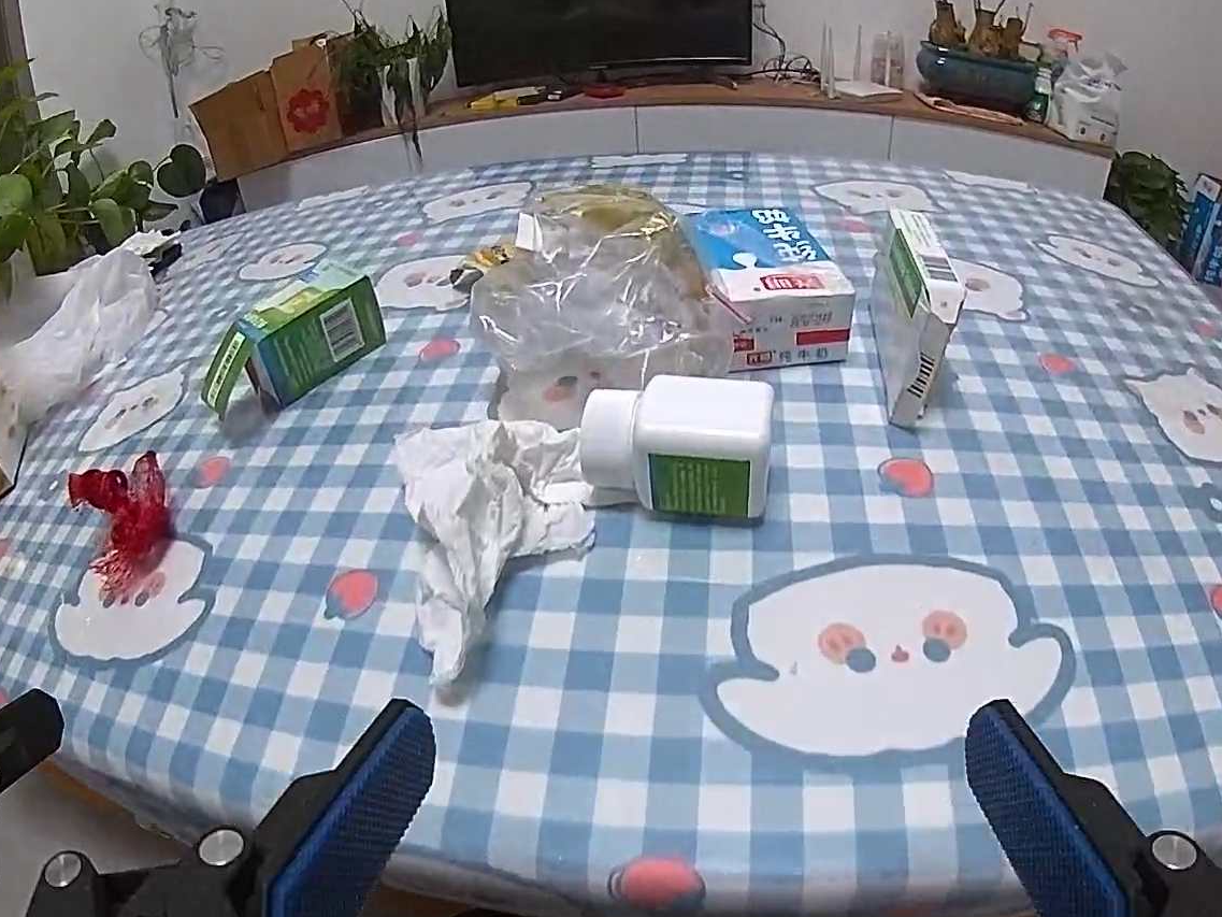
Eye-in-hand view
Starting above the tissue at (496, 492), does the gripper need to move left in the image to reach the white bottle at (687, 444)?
No
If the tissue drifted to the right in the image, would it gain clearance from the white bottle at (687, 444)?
No
